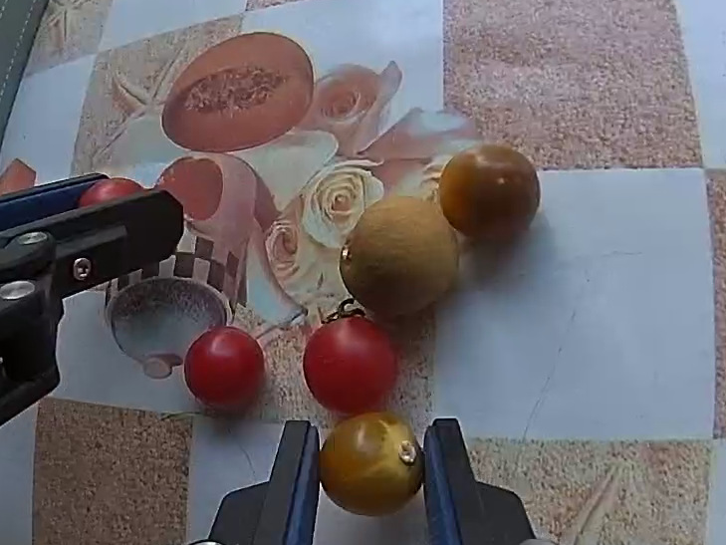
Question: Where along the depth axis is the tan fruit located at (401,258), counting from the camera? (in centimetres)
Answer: 12.6

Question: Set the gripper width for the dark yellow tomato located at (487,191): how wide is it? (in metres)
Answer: 0.022

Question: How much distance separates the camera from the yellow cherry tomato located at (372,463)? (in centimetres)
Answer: 11.4

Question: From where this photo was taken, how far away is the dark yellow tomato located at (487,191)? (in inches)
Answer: 5.0

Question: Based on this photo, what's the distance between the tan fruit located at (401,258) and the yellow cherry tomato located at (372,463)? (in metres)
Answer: 0.042

